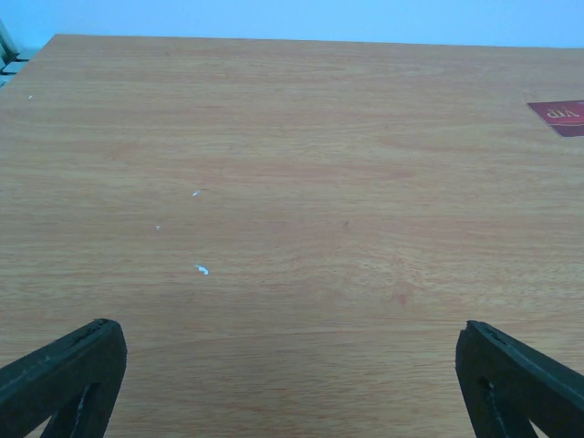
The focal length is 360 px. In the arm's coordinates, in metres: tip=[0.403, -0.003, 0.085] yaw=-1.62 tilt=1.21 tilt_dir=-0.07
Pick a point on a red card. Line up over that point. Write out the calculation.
Red card: at (564, 116)
Spot straight below the gripper: (282, 420)
Offset right in the picture ≈ 0.250 m
Offset up in the picture ≈ 0.252 m
Picture right, in the arm's axes = (cos(yaw), sin(yaw)) = (cos(-1.62), sin(-1.62)) = (-0.049, -0.999)
Picture up, in the arm's axes = (-sin(yaw), cos(yaw)) = (0.999, -0.049)
Move = offset right × picture right + offset up × picture up = 0.250 × (-0.049, -0.999) + 0.252 × (0.999, -0.049) = (0.239, -0.262) m
New position = tip + move = (0.403, -0.003) + (0.239, -0.262) = (0.642, -0.265) m
Distance to move = √(0.239² + (-0.262)²) = 0.355 m
Already lined up (within 0.02 m)? 0.355 ≥ 0.02, so no
